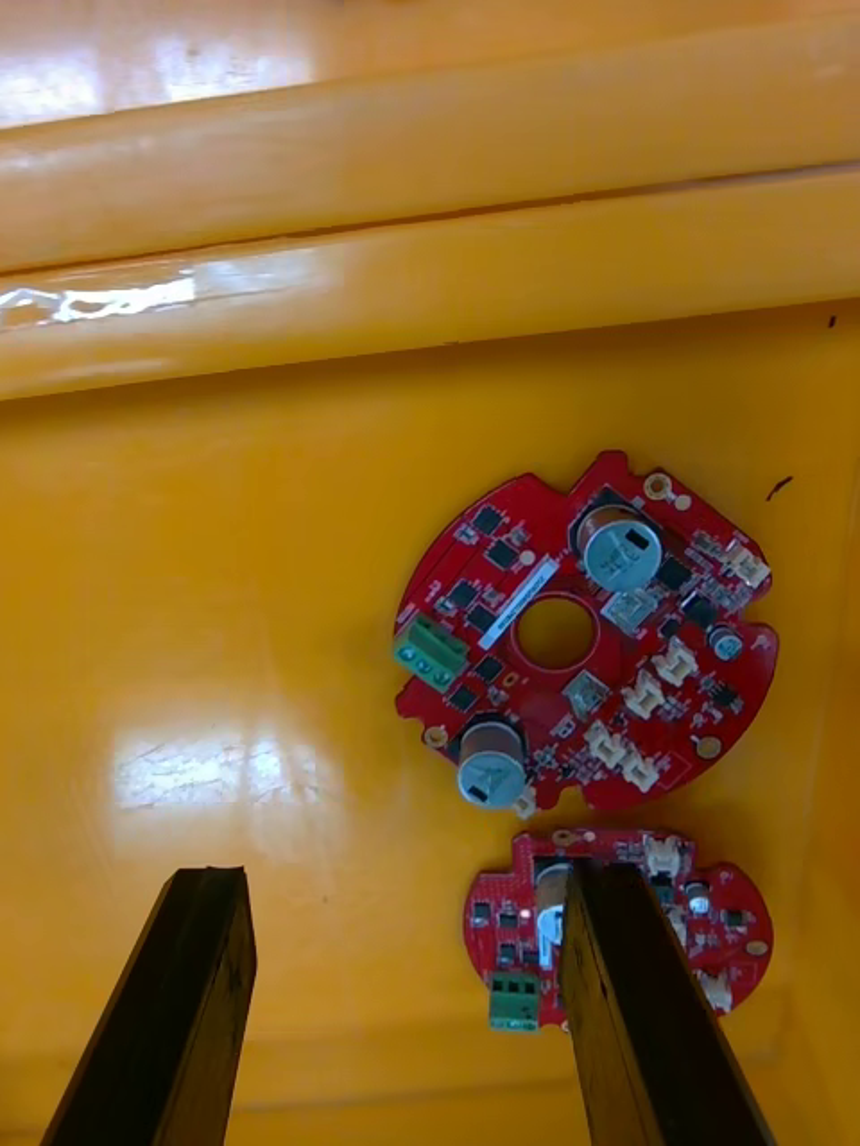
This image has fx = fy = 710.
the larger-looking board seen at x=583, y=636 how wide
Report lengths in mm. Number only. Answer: 92
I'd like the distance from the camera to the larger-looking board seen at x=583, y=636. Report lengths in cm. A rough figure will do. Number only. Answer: 18
